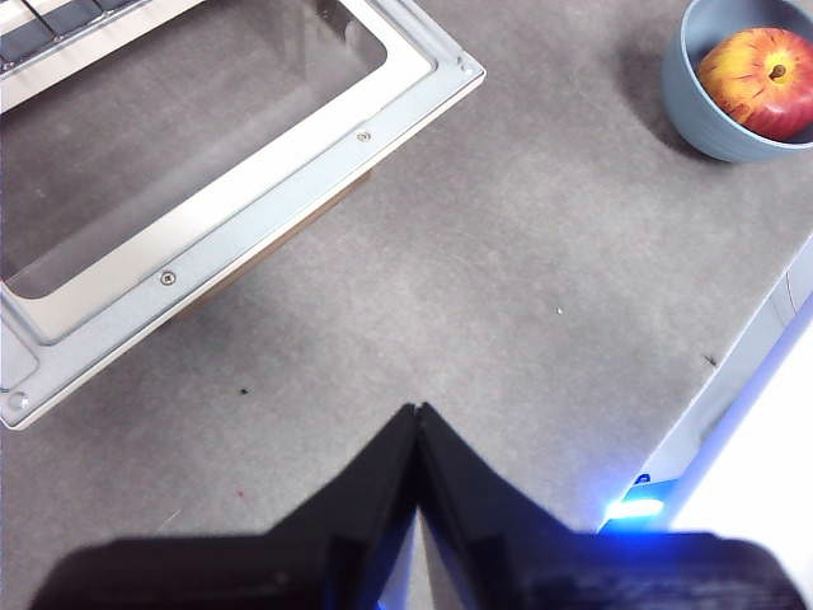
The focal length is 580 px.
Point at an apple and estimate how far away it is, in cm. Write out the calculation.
Position in the image: (755, 75)
Endpoints: (755, 28), (755, 131)
Apparent size = 131 - 28 = 103 px
Physical size ≈ 6.4 cm
Depth = focal length × physical size / apparent size = 580 × 6.4 / 103 = 36.0 cm
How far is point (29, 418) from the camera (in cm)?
23.3
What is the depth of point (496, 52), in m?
0.39
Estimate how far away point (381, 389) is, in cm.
30.8
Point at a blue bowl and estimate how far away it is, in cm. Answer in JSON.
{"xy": [709, 22], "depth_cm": 38.9}
